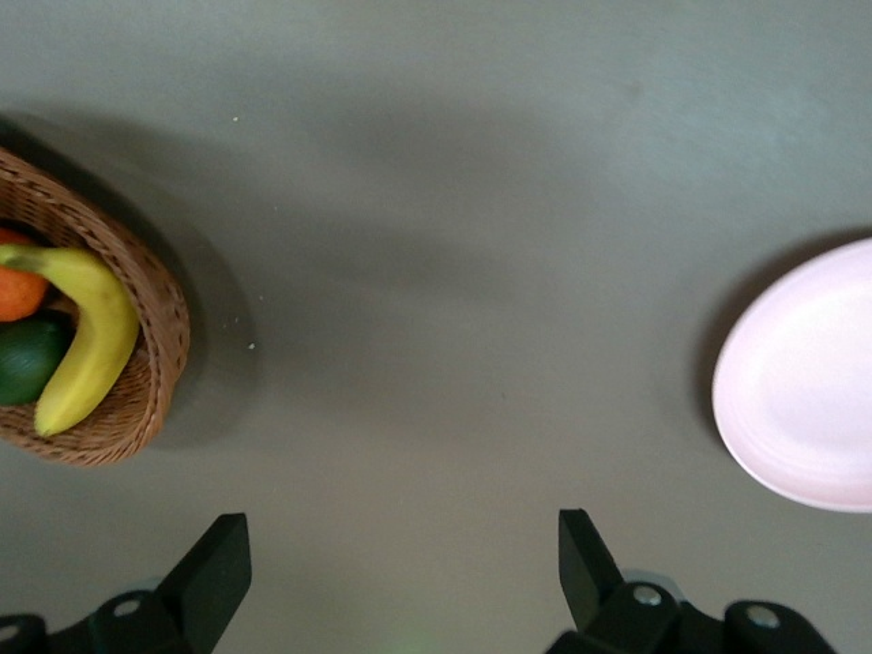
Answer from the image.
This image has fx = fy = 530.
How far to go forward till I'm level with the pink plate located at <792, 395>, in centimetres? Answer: 20.3 cm
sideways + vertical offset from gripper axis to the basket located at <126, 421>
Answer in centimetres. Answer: 25.2 cm left and 5.1 cm down
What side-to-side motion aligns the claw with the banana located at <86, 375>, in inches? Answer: 10.3 in left
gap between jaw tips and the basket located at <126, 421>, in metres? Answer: 0.378 m
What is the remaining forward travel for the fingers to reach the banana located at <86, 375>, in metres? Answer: 0.248 m
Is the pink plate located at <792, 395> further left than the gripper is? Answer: No
